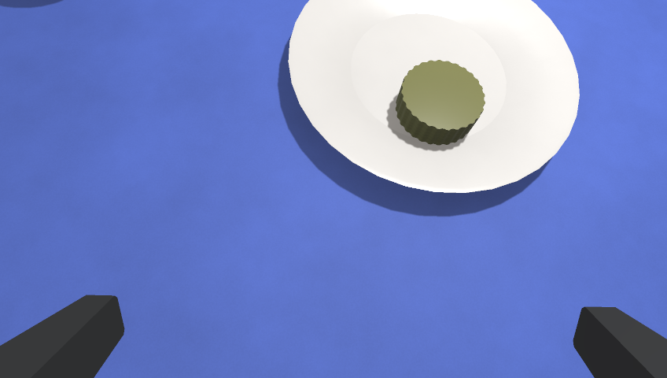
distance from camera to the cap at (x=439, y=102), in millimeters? 226 millimeters from the camera.
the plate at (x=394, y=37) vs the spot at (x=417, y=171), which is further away The plate at (x=394, y=37), it's more distant.
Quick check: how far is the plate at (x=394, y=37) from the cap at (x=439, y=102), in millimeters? About 71 millimeters apart.
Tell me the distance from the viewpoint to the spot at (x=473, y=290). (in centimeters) About 20.8 centimeters from the camera.
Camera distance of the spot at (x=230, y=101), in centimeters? The spot at (x=230, y=101) sits about 24.5 centimeters away.
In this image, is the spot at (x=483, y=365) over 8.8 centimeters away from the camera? yes
